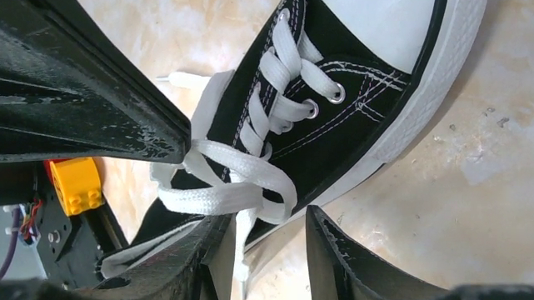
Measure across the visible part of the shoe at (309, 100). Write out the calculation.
True size ≈ 8.7 cm
Endpoints: (249, 49), (384, 163)
Size in the image = √((384 - 249)² + (163 - 49)²) = 177 px
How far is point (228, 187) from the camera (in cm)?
12.9
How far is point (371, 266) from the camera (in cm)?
8.5
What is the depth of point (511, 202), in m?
0.145
